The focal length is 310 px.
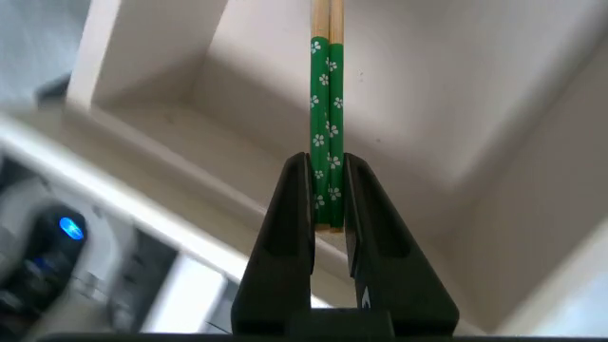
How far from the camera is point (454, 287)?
0.272 m

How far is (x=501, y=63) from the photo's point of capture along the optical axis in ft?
0.962

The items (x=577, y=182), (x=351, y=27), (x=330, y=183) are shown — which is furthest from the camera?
(x=351, y=27)

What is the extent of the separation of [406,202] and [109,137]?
287 millimetres

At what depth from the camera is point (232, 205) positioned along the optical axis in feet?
0.749

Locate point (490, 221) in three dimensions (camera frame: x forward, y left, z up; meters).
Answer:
(0.283, -0.171, -0.048)

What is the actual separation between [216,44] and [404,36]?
7.47 inches

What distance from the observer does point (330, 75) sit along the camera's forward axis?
124 millimetres

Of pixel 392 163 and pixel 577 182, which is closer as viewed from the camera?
pixel 577 182

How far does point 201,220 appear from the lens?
0.667 ft

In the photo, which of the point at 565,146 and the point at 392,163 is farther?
the point at 392,163

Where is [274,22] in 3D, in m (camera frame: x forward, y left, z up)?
(0.310, 0.029, 0.147)

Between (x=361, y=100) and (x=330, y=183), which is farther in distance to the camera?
(x=361, y=100)

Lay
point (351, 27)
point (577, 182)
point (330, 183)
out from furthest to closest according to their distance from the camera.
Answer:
point (351, 27) > point (577, 182) > point (330, 183)

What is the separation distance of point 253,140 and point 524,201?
0.261 meters

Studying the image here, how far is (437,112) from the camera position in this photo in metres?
0.313

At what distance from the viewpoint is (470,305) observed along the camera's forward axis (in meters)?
0.248

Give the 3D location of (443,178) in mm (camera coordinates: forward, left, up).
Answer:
(331, -149, -9)

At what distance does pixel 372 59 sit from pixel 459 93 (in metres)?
0.091

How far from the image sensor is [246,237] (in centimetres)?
21.3

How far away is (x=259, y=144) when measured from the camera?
345 mm

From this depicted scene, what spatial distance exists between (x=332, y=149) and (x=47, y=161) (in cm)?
18.1

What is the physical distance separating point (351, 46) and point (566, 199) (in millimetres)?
218
